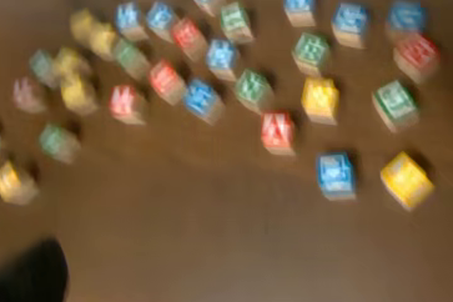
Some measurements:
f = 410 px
Q1. If the image were spun a whole turn in its own plane, would the red-edged cube at (278, 125) lie to the right or left of the block at (403, 176)?
A1. left

Q2. If the blue-faced cube at (333, 166) gets towed away from the middle of the image, which side goes first, left or right?
A2. right

Q3. If a robot asked for the item further right, in the camera's view, chose wrongly, which did it take, the blue-faced cube at (333, 166) or the block at (403, 176)?
A3. the blue-faced cube

Q4. Which side, right or left, should the arm veer to deliberately nudge the yellow cube at (320, 92)?
A4. right

